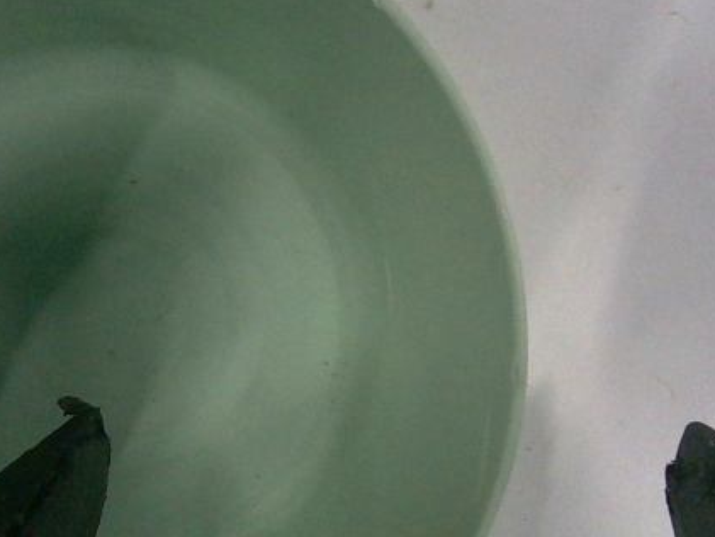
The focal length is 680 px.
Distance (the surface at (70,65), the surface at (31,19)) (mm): 10
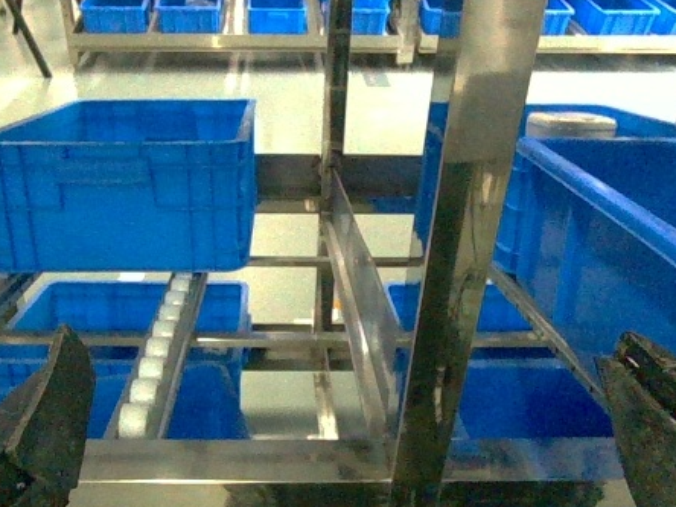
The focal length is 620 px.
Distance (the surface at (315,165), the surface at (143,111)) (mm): 320
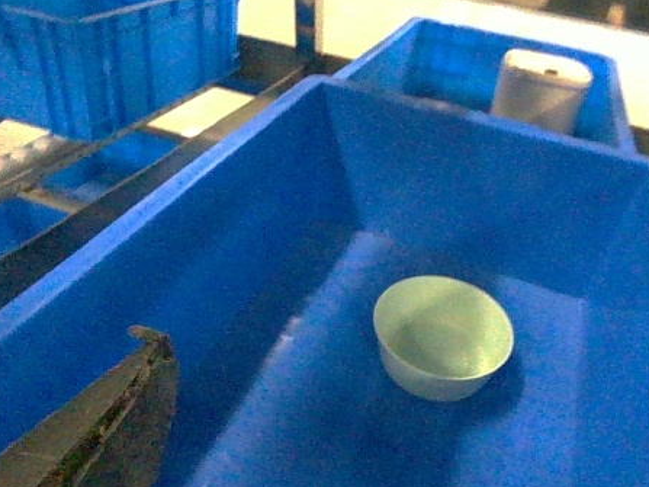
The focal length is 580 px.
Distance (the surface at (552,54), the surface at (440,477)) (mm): 685
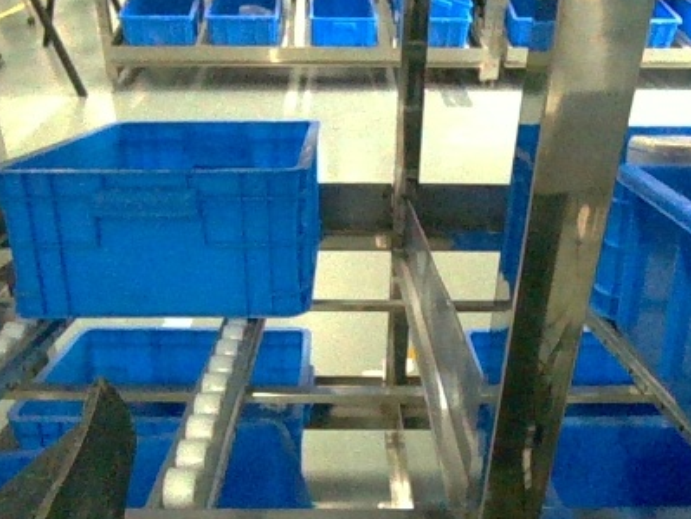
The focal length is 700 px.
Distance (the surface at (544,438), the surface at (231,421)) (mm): 311
